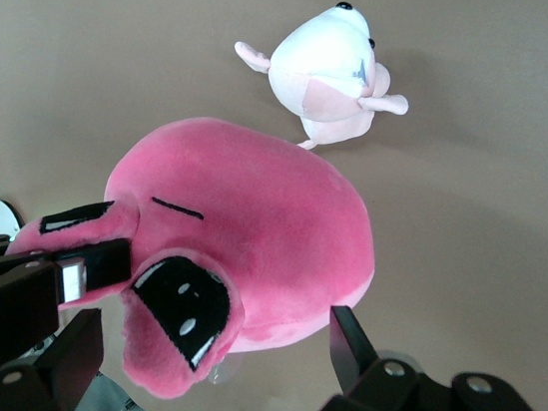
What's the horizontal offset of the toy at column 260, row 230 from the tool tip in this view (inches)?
0.8 inches to the right
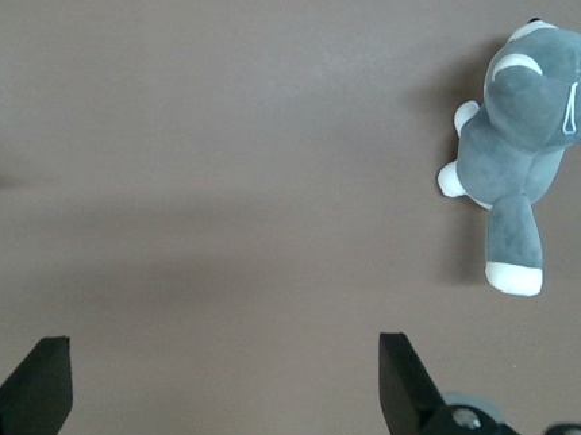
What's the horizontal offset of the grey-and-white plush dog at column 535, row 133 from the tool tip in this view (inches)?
10.6 inches to the right
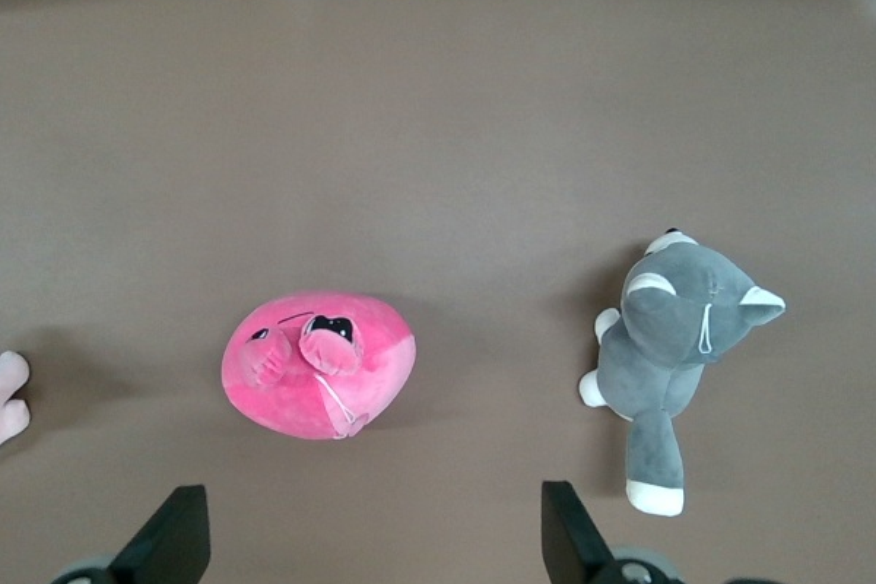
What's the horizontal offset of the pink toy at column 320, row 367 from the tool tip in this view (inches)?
2.4 inches to the left
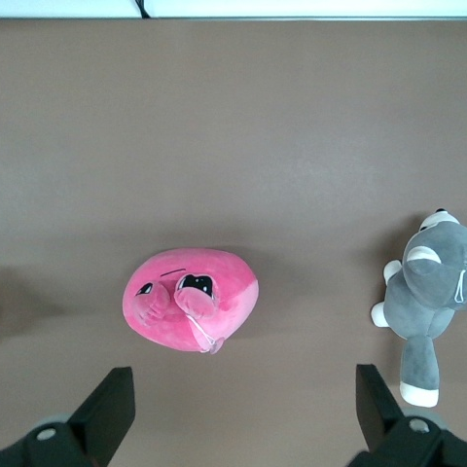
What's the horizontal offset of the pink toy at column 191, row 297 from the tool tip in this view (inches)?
3.0 inches to the left
